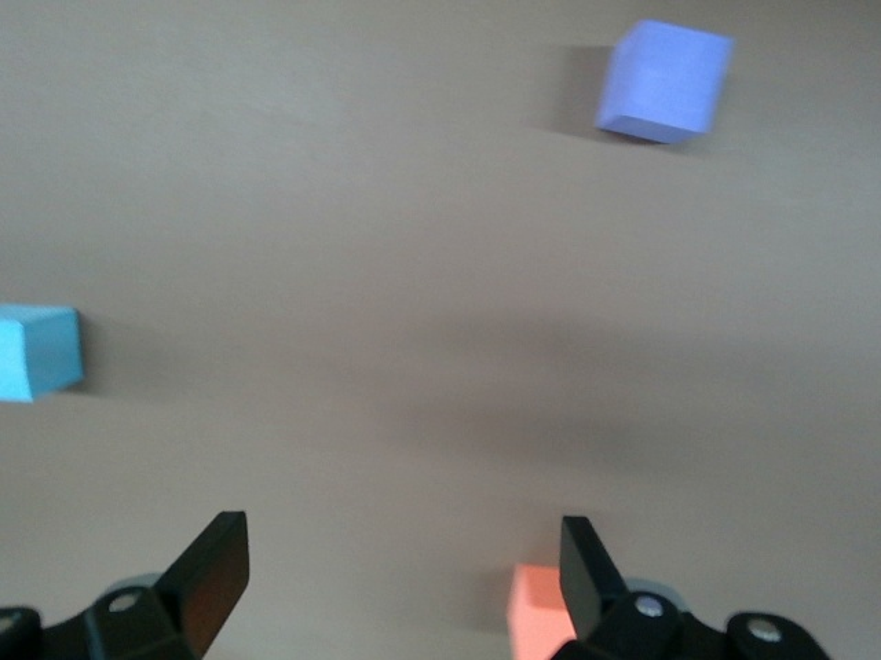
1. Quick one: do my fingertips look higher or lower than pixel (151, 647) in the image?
In the image, the fingertips appear higher than pixel (151, 647).
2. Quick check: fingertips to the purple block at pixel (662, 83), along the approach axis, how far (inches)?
8.3 inches ahead.
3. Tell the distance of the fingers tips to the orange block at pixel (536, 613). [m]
Approximately 0.343 meters.
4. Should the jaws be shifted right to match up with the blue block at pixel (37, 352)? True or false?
false
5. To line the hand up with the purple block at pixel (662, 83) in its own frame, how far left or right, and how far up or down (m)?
Move 0.158 meters to the right and 0.202 meters up.
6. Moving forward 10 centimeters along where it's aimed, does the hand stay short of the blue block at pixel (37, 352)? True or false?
true
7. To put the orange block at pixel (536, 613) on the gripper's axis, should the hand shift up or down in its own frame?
In the tool frame, the vertical direction toward the orange block at pixel (536, 613) is down.
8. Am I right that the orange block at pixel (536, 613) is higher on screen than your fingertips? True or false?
False.
